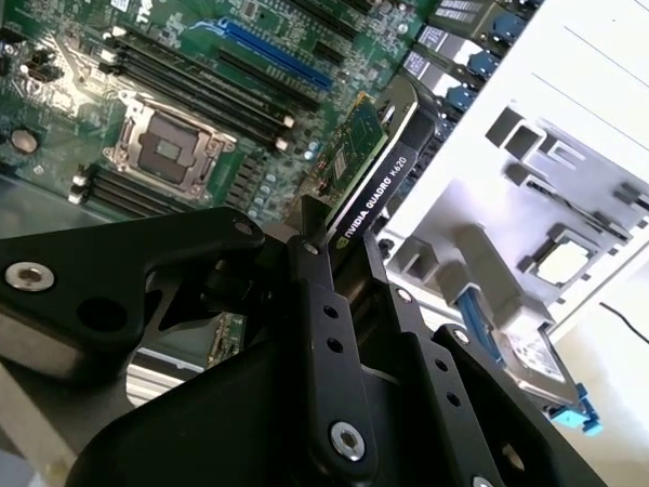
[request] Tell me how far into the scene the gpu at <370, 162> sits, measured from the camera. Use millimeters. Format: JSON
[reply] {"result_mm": 128}
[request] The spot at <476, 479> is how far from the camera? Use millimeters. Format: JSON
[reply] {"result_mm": 66}
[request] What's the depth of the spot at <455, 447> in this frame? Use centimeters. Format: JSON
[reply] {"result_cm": 7.0}
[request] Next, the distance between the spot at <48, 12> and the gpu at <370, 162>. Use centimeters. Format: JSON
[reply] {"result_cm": 33.0}
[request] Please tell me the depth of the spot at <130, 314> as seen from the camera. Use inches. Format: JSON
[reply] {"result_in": 2.7}
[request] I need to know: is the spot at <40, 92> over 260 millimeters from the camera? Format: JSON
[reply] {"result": true}
